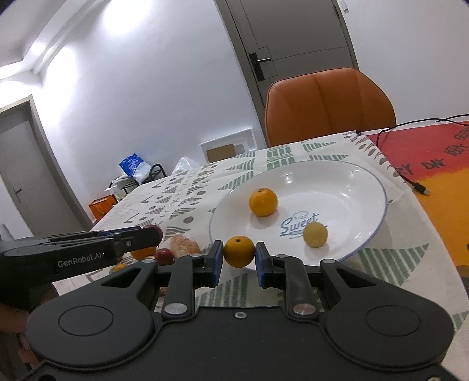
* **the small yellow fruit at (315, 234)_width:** 26 mm
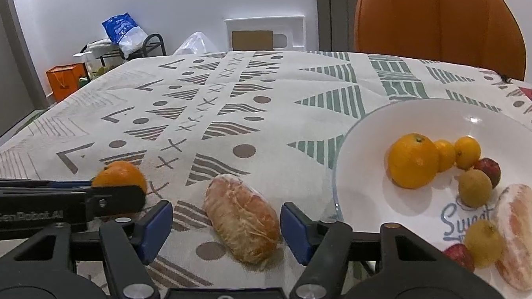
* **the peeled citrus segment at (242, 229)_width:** 37 mm
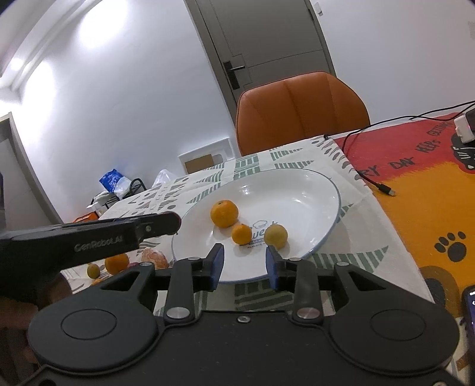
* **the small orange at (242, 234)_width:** 24 mm
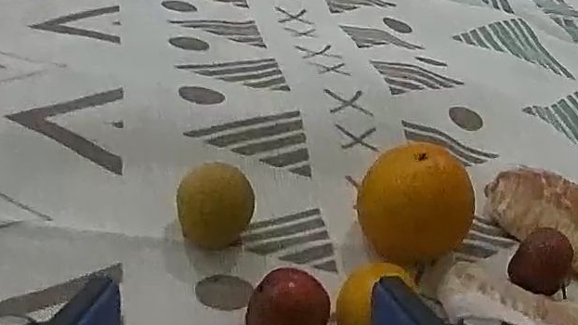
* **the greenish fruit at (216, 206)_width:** 25 mm
